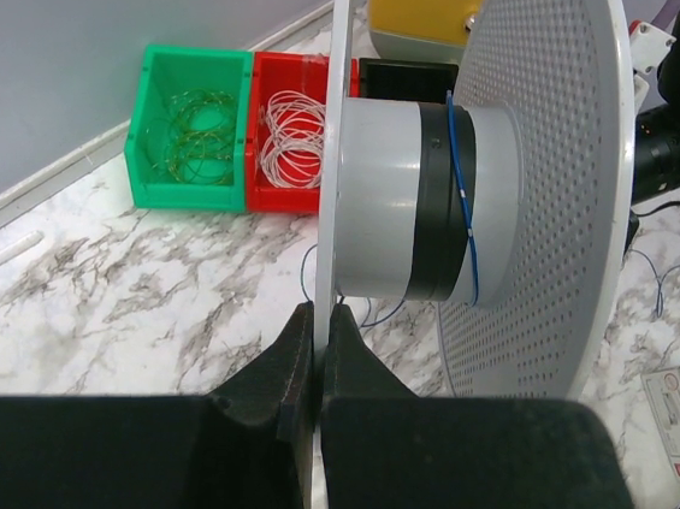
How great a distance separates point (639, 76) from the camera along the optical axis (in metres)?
0.239

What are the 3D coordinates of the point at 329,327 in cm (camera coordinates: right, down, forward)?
(-0.3, 1.8, 11.6)

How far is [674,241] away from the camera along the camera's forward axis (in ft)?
1.916

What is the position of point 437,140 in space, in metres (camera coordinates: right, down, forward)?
(0.034, -0.039, 0.162)

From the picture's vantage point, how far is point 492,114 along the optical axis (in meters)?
0.168

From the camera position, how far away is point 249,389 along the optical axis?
0.081 m

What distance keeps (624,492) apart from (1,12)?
1.775 ft

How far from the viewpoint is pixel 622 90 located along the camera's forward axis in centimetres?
10.2

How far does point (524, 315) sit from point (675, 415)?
1.510ft

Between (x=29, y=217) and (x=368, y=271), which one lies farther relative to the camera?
(x=29, y=217)

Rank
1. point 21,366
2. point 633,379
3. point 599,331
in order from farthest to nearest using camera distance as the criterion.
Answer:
point 633,379 > point 21,366 > point 599,331

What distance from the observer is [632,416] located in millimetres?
501

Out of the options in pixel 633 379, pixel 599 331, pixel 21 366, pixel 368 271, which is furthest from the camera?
pixel 633 379

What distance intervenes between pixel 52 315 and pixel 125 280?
0.080 metres

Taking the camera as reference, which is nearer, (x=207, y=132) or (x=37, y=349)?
(x=37, y=349)

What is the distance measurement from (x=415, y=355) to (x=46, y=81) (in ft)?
1.574

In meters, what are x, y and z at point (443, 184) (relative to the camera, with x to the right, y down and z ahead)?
(0.035, -0.024, 0.159)

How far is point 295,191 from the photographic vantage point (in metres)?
0.519

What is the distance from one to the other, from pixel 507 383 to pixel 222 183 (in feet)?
1.520

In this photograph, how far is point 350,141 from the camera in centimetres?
16.0

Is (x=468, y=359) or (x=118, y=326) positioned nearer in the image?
(x=468, y=359)

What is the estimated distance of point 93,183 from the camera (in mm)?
556

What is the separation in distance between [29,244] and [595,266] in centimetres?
57.6
